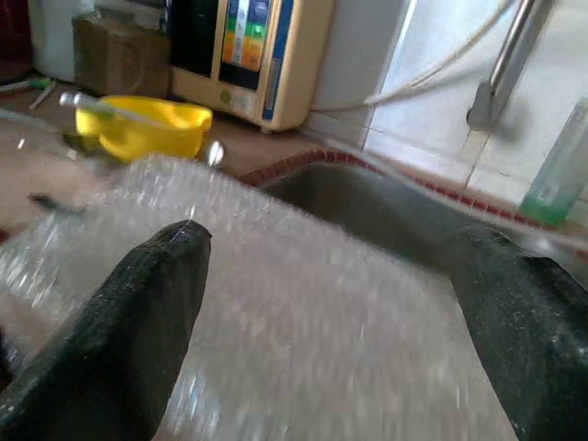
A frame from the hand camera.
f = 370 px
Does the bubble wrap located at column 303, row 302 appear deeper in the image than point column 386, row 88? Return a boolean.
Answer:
false
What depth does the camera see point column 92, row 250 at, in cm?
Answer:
22.2 cm
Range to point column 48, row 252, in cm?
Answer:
21.7 cm
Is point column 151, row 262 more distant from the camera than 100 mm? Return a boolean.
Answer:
false
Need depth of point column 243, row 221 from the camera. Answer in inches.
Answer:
10.7 in
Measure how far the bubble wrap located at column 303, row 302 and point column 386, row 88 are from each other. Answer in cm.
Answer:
51.9 cm
